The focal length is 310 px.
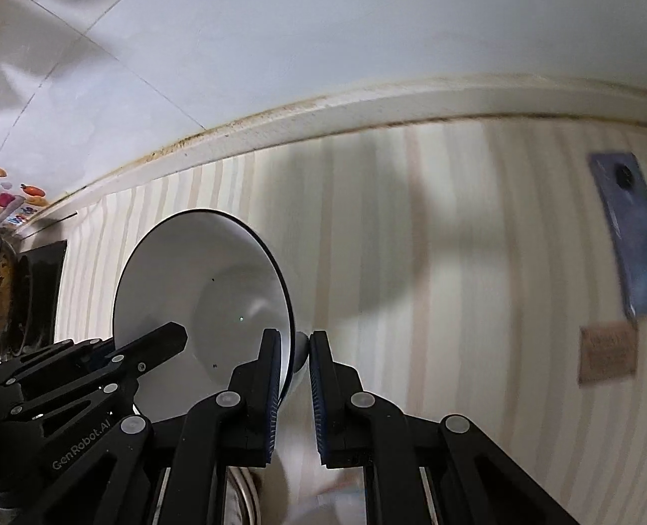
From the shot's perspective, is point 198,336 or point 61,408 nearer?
point 61,408

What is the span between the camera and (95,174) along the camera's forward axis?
393 mm

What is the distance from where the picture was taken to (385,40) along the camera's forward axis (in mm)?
199

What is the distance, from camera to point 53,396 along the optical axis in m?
0.10

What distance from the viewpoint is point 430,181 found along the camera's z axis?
10.44 inches

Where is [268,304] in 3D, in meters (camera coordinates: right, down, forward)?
(-0.032, 0.025, 0.182)

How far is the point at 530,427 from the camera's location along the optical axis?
19.1cm

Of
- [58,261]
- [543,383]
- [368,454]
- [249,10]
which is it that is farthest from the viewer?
[58,261]

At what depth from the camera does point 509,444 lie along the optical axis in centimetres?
19.3

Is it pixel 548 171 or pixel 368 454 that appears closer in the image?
pixel 368 454

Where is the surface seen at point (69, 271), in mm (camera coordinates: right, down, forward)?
(-495, 18, 460)

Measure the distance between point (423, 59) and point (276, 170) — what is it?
0.628ft

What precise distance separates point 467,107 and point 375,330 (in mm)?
227

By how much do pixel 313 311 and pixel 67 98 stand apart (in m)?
0.35

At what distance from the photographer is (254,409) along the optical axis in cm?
7.6

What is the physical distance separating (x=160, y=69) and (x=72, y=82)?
10.4 centimetres

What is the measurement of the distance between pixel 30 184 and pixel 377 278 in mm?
632

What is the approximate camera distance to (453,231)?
0.25 meters

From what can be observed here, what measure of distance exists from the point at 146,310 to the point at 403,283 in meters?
0.20

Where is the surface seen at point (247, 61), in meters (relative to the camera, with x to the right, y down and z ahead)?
(-0.061, -0.174, 0.223)

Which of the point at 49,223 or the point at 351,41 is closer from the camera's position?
the point at 351,41

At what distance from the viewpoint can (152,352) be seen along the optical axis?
144 millimetres

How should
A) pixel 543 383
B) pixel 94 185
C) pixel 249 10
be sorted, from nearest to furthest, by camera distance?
1. pixel 249 10
2. pixel 543 383
3. pixel 94 185
